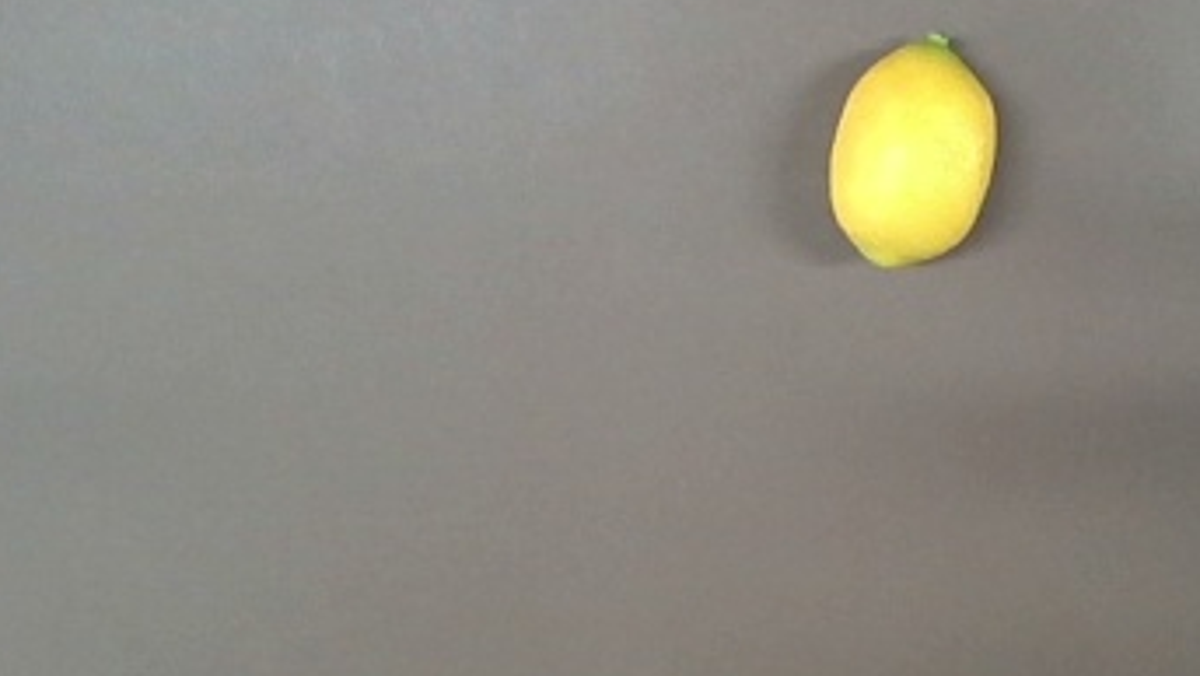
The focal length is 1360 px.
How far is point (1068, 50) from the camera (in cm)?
56.4
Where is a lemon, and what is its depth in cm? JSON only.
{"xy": [914, 145], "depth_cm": 51.0}
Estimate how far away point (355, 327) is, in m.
0.578
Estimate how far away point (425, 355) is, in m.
0.579
